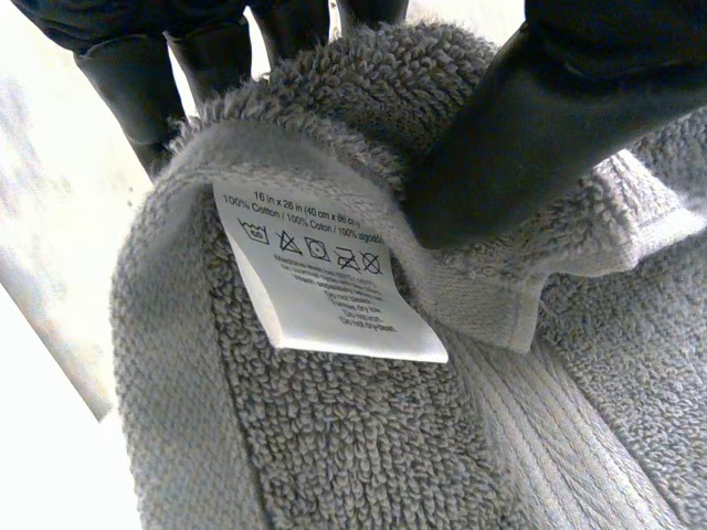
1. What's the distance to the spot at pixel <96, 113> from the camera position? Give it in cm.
50.5
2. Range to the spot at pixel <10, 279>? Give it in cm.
51.5
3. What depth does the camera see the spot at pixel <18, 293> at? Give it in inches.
20.5
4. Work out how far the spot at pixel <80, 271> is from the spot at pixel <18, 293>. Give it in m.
0.073
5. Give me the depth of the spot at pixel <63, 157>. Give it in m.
0.505
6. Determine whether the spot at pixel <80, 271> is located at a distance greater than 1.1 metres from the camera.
No
